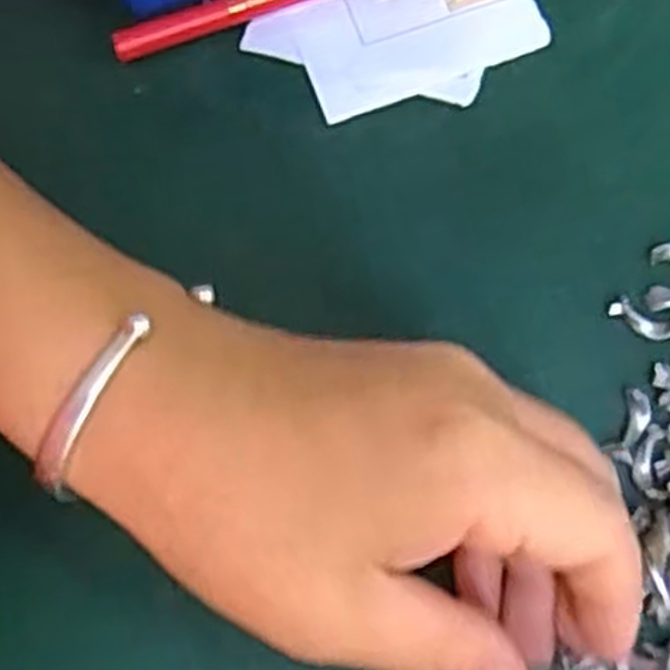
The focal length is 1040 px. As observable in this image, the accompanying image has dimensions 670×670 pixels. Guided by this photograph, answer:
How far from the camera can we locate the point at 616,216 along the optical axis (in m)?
0.295

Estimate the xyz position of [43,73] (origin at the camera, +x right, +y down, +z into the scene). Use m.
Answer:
(-0.091, -0.082, 0.320)

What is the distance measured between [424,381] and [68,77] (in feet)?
0.562

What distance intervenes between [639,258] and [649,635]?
100mm

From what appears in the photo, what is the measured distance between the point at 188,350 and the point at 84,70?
0.138 m

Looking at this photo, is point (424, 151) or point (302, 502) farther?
point (424, 151)

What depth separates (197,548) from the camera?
214mm

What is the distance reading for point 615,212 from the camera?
29.6cm

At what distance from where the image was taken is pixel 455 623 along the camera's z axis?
232 mm

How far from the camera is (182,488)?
20.7 cm

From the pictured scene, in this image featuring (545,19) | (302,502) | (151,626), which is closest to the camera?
(302,502)

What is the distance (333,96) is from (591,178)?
8.2 centimetres

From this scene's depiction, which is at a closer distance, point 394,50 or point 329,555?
point 329,555

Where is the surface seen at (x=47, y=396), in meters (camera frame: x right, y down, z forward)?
(-0.059, 0.012, 0.216)

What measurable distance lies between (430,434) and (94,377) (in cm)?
6.9

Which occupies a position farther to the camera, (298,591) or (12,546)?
(12,546)

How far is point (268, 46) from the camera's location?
0.318 metres

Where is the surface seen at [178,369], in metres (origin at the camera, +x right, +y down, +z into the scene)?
(-0.032, 0.007, 0.217)

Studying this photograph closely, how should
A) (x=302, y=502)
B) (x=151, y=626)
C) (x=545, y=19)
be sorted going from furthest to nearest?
(x=545, y=19) > (x=151, y=626) > (x=302, y=502)

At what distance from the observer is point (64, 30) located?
12.67 inches

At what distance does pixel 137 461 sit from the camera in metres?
0.210

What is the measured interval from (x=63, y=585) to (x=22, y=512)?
0.022 m

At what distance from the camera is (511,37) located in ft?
1.025
